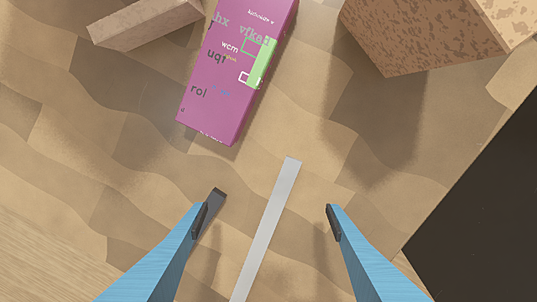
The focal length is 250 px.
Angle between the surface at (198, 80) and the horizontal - 0 degrees
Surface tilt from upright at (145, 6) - 90 degrees
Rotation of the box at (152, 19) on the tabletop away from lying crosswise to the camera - 19 degrees
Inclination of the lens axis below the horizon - 76 degrees
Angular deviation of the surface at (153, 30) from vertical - 0 degrees
